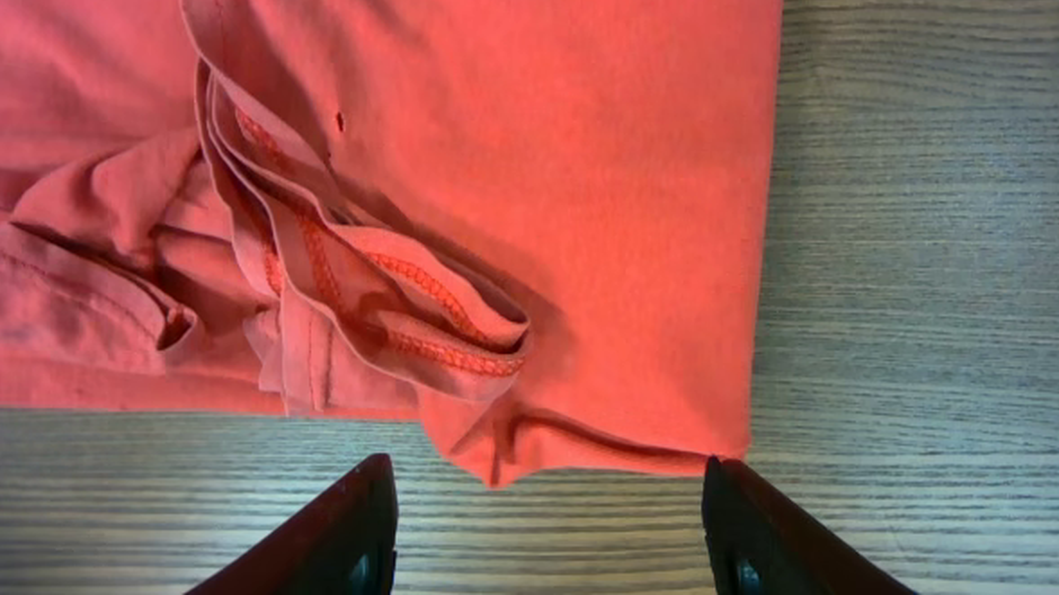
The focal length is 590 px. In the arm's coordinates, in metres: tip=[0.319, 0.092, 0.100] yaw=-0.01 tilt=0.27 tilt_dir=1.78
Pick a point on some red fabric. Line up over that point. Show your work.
Red fabric: at (382, 189)
Going straight down, the gripper lands at: (579, 340)
Error right in the image ≈ -0.059 m
Error up in the image ≈ 0.044 m
Image right, in the arm's axes = (cos(yaw), sin(yaw)) = (cos(-0.01), sin(-0.01)) = (1.000, -0.010)
Image up, in the arm's axes = (-sin(yaw), cos(yaw)) = (0.010, 1.000)
Move = error right * image right + error up * image up = -0.059 * (1.000, -0.010) + 0.044 * (0.010, 1.000) = (-0.059, 0.045) m
New position = tip + move = (0.319, 0.092) + (-0.059, 0.045) = (0.260, 0.137) m
Distance to move = sqrt((-0.059)^2 + 0.045^2) = 0.074 m
Lined up to begin with (within 0.02 m)? 0.074 >= 0.02, so no
